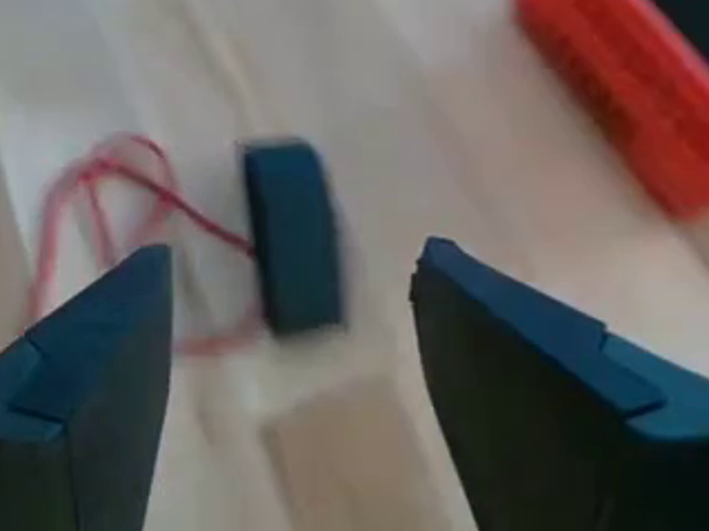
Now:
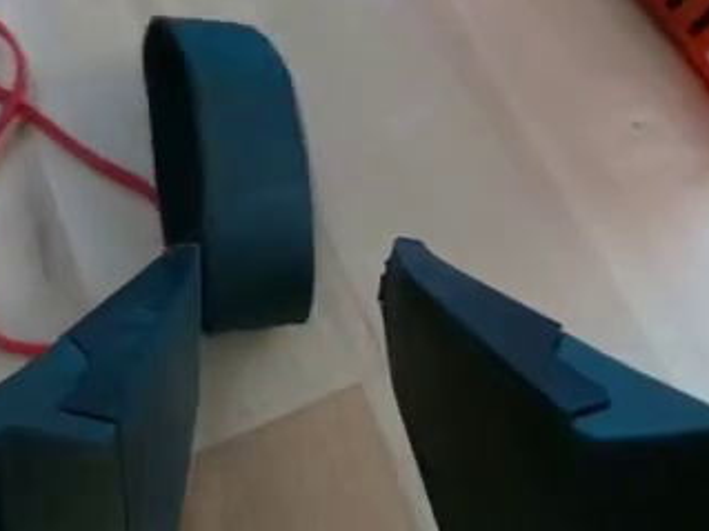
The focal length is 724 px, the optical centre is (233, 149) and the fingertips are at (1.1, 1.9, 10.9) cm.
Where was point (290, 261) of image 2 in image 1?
[329, 288]
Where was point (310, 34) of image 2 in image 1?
[350, 137]
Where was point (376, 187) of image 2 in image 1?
[394, 236]
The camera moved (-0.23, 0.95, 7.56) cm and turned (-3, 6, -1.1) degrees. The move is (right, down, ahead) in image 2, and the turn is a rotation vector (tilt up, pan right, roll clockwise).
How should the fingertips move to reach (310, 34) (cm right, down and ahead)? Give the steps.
In image 1: (350, 137)
Lens distortion: small
Corrected for the turn = (350, 137) rotated by (3, -6, 1.1) degrees = (274, 101)
Parallax in y = 101 − 34 = 67 px
Pixels from centre = 101 − 149 = -48 px
Depth = (focal length × move down − pixels from centre × move ahead) ÷ parallax = (724 × 0.95 − (-48) × 7.56) ÷ 67 = (687.8 − (-362.88)) ÷ 67 = 1050.68 ÷ 67 = 15.7 cm
Right of the camera = (x − centre x) × depth ÷ focal length = (310 − 233) × 15.7 ÷ 724 = 1.7 cm
Down from the camera = (y − centre y) × depth ÷ focal length = (34 − 149) × 15.7 ÷ 724 = -2.5 cm
From the fingertips = (right, down, depth) − fingertips = (1.7, -2.5, 15.7) − (1.1, 1.9, 10.9) = (0.6, -4.4, 4.8) cm
Would the fingertips close on that exact spot? no
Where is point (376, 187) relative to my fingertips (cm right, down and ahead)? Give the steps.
In image 1: (394, 236)
Lens distortion: small
Corrected for the turn = (394, 236) rotated by (3, -6, 1.1) degrees = (314, 199)
Parallax in x = 314 − 376 = -62 px
Pixels from centre = 314 − 233 = 81 px
Depth = (focal length × move right − pixels from centre × move ahead) ÷ parallax = (724 × (-0.23) − 81 × 7.56) ÷ (-62) = (-166.52 − 612.36) ÷ (-62) = -778.88 ÷ (-62) = 12.6 cm
Right of the camera = (x − centre x) × depth ÷ focal length = (376 − 233) × 12.6 ÷ 724 = 2.5 cm
Down from the camera = (y − centre y) × depth ÷ focal length = (187 − 149) × 12.6 ÷ 724 = 0.7 cm
From the fingertips = (right, down, depth) − fingertips = (2.5, 0.7, 12.6) − (1.1, 1.9, 10.9) = (1.4, -1.2, 1.7) cm
Would the fingertips close on that exact spot? no
